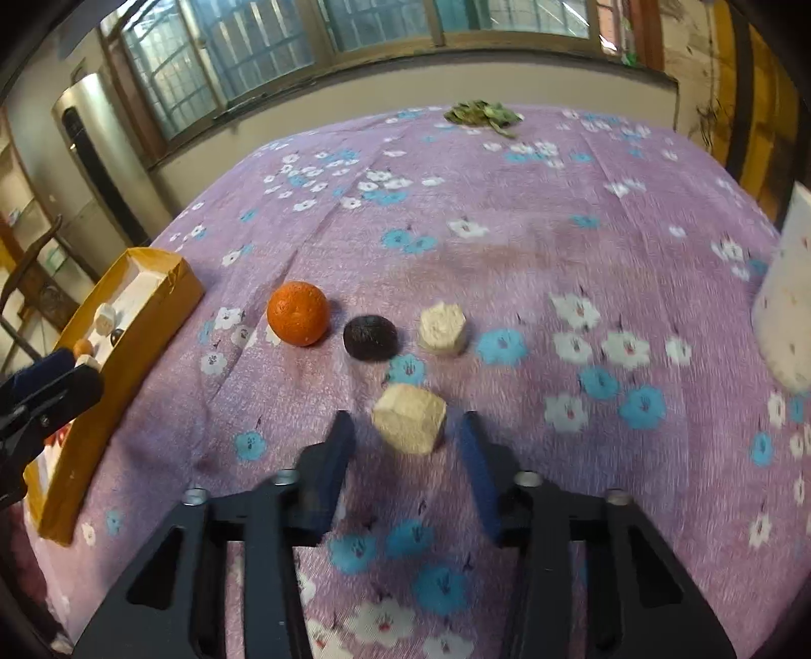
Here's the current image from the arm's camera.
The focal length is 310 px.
Swinging the camera left or right would put the purple flowered cloth at 603,259 closer to the centre of view. Which is it?
(A) left
(B) right
-> B
Which direction, right or left, would a camera pan that heads toward the purple flowered cloth at 603,259?
(A) left
(B) right
-> B
